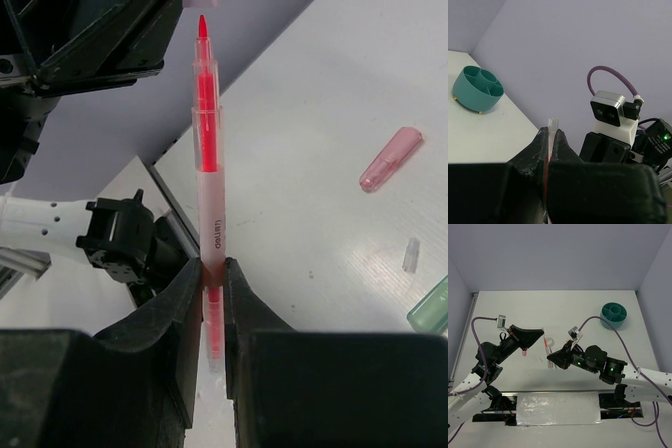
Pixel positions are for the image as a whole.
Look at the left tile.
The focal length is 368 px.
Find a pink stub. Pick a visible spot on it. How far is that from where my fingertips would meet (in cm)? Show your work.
Where the fingertips would meet: at (212, 268), depth: about 14.9 cm
Pink stub: at (392, 159), depth: about 40.3 cm
Forward = object depth - fingertip depth = 40.3 - 14.9 = 25.4 cm
Right of the fingertips: about 18.8 cm
Down from the fingertips: about -8.8 cm
Distance = sqrt(forward^2 + right^2 + down^2) = sqrt(25.4^2 + 18.8^2 + (-8.8)^2) = 32.8 cm
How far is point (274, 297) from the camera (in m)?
0.420
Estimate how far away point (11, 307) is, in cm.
74.1
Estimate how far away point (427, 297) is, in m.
0.322
